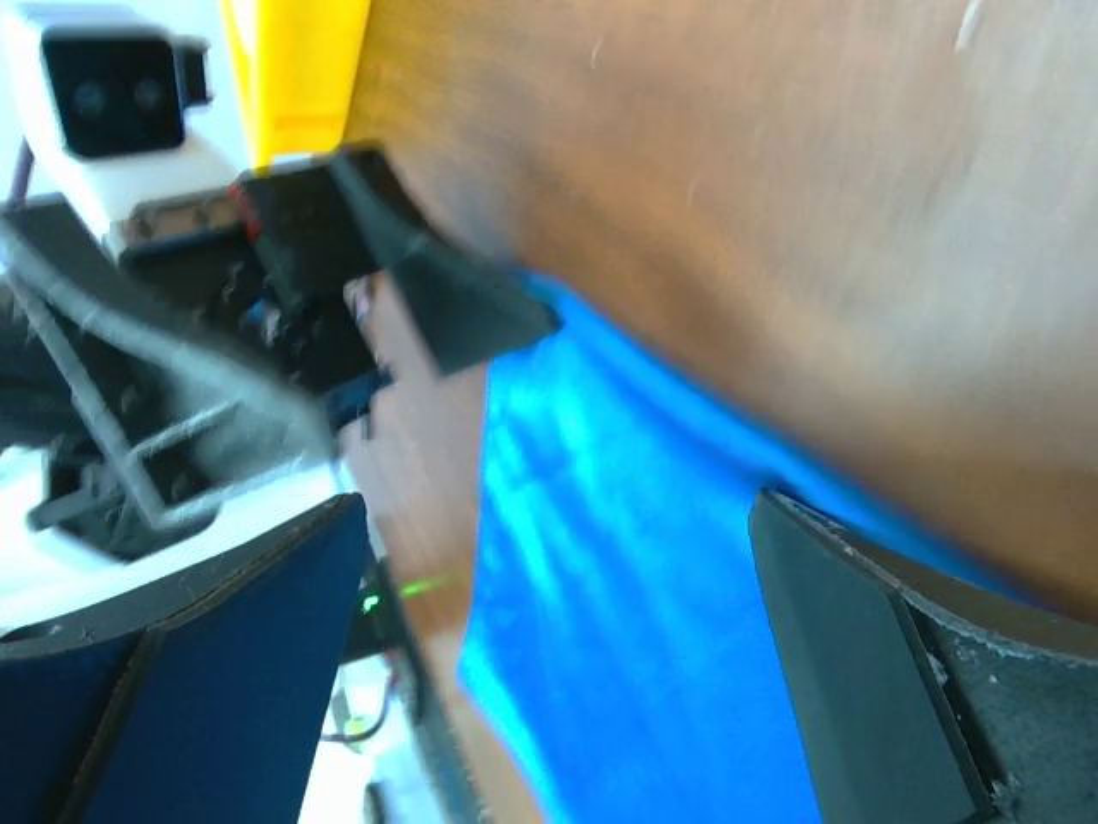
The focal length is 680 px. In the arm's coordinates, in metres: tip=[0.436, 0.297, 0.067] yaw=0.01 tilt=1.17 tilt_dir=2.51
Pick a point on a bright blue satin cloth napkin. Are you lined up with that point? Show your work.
Bright blue satin cloth napkin: pixel (620, 660)
Where the gripper would land if it went straight down: (709, 471)
Error right in the image ≈ -0.043 m
Error up in the image ≈ -0.084 m
Image right, in the arm's axes = (cos(yaw), sin(yaw)) = (cos(0.01), sin(0.01)) = (1.000, 0.010)
Image up, in the arm's axes = (-sin(yaw), cos(yaw)) = (-0.010, 1.000)
Move = error right × image right + error up × image up = -0.043 × (1.000, 0.010) + (-0.084) × (-0.010, 1.000) = (-0.042, -0.084) m
New position = tip + move = (0.436, 0.297) + (-0.042, -0.084) = (0.394, 0.213) m
Distance to move = √((-0.042)² + (-0.084)²) = 0.094 m
Lined up (within 0.02 m)? 0.094 ≥ 0.02, so no
